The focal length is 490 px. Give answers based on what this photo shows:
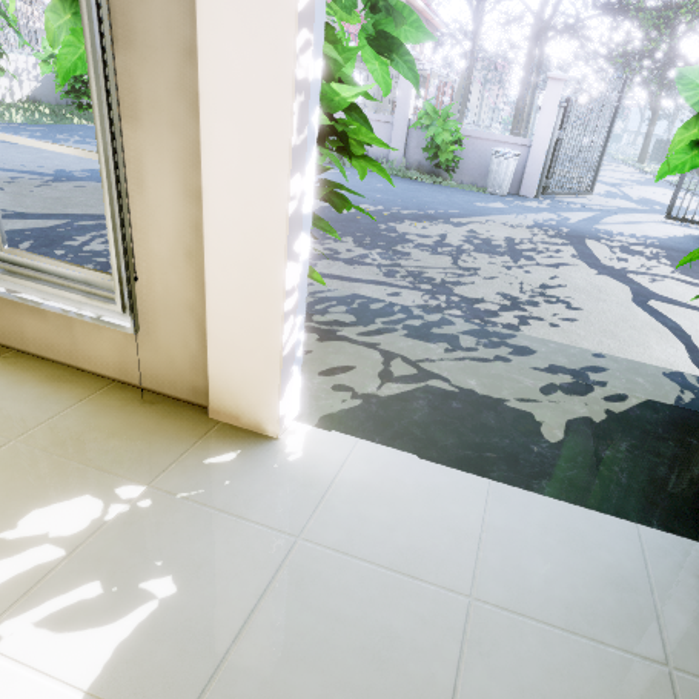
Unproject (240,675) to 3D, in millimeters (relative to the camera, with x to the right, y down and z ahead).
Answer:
(-230, 700, 1063)

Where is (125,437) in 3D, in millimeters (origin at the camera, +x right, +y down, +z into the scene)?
(-754, 301, 1739)

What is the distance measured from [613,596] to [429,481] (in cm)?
63

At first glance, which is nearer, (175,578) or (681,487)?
(175,578)

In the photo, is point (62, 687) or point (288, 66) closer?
point (62, 687)

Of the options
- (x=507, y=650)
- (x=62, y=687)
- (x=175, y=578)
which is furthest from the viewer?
(x=175, y=578)

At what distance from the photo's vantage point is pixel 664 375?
3.09 meters

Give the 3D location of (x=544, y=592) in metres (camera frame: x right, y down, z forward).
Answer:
(0.54, 0.67, 1.30)

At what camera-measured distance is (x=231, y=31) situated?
1308 mm

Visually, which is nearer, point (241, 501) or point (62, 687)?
point (62, 687)

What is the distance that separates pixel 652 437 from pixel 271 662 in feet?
5.92

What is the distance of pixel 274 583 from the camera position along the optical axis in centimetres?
127

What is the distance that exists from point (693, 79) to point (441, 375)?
1.65 m

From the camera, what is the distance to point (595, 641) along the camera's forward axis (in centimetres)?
118

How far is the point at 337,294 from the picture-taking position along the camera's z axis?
3.76 meters

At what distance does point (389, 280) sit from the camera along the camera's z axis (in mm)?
4680

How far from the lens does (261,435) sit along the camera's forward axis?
181cm

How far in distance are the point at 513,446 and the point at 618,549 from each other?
0.53 meters

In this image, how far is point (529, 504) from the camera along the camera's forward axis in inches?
63.0

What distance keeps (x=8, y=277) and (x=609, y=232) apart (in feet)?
29.7

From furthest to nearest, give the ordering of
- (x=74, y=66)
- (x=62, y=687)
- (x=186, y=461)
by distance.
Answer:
(x=74, y=66), (x=186, y=461), (x=62, y=687)

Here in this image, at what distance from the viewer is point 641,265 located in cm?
656

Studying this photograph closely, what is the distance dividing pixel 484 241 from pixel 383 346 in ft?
15.2
